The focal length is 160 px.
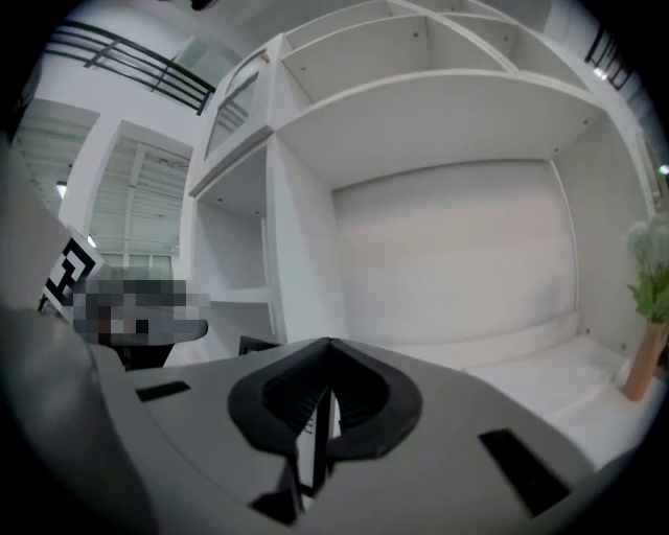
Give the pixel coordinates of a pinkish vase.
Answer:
(640, 366)

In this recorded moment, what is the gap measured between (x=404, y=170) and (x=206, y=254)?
0.54 m

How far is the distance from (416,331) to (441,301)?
0.09m

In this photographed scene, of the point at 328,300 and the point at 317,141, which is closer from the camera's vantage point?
the point at 317,141

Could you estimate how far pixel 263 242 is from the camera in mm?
514

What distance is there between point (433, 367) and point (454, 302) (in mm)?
342

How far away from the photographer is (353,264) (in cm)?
41.0

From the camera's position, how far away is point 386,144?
256mm

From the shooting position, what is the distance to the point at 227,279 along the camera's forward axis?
38.0cm

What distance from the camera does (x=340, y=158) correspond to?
0.957 ft

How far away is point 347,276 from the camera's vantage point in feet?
1.36

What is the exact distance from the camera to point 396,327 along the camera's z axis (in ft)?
1.17

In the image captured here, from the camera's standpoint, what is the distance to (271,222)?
0.647ft

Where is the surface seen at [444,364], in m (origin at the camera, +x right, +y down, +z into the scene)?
(0.265, 0.237, 0.291)

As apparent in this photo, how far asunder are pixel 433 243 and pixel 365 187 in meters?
0.23

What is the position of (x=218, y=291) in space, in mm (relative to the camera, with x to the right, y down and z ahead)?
(-293, 69, 354)

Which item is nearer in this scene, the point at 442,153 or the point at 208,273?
the point at 442,153

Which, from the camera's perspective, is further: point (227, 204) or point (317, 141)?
point (227, 204)
